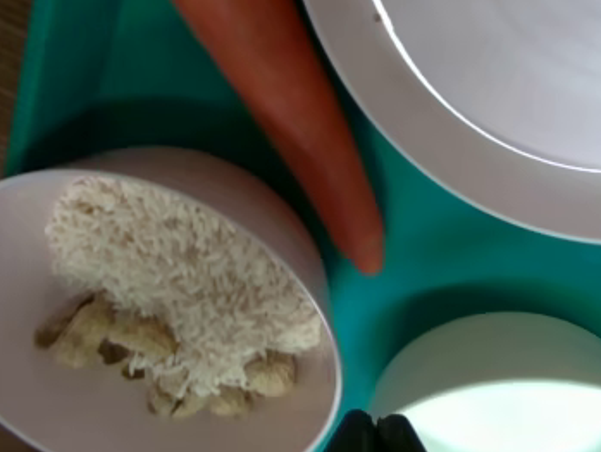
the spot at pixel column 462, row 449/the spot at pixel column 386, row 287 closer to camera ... The spot at pixel column 386, row 287.
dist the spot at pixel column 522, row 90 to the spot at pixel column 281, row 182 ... 8 centimetres.
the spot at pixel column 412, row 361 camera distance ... 19 centimetres.
